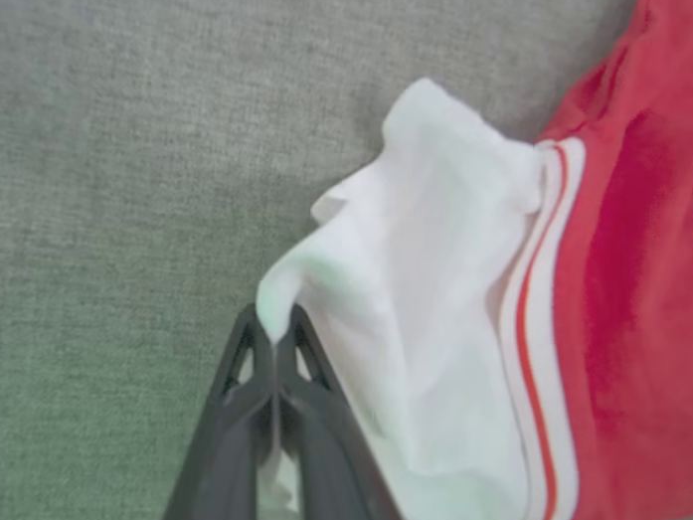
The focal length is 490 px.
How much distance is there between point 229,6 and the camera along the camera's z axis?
12.5cm

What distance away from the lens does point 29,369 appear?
0.108m

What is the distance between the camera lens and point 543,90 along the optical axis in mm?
158

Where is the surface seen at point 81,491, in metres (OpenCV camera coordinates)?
(-0.066, 0.058, 0.115)

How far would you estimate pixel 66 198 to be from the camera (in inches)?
4.33

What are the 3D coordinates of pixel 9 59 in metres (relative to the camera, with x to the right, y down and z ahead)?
(-0.081, -0.049, 0.106)

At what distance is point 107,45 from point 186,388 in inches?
3.51

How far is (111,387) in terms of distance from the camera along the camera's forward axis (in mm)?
115

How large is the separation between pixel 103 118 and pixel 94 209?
2.3cm

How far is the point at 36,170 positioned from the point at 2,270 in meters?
0.025

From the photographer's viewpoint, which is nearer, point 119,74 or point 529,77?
point 119,74

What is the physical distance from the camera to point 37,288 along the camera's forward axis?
4.26 inches

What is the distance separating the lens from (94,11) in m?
0.113

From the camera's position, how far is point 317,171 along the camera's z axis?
13.2 centimetres

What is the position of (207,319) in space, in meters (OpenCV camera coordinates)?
(-0.036, 0.015, 0.123)

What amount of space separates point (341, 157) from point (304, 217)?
0.78 inches

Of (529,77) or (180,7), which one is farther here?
(529,77)

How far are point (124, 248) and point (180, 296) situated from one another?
18mm

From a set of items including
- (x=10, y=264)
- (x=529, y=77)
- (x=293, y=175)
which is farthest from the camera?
(x=529, y=77)

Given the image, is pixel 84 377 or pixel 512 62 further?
pixel 512 62

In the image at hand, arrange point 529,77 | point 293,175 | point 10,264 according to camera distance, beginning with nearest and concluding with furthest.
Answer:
point 10,264
point 293,175
point 529,77

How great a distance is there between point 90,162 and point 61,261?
0.083 ft

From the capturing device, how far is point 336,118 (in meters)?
0.134
